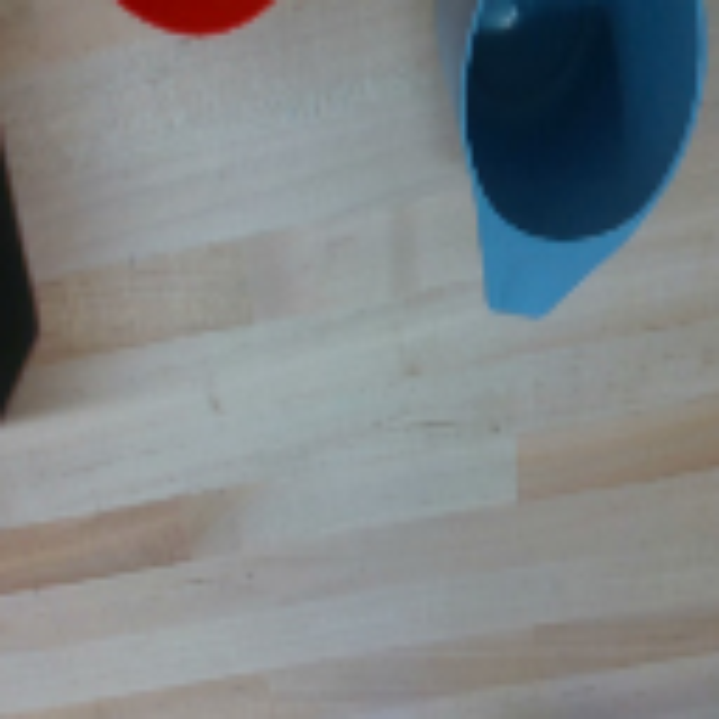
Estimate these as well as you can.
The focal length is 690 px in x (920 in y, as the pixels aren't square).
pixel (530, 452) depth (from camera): 384 millimetres
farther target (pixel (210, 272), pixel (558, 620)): pixel (558, 620)
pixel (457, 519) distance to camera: 400 millimetres
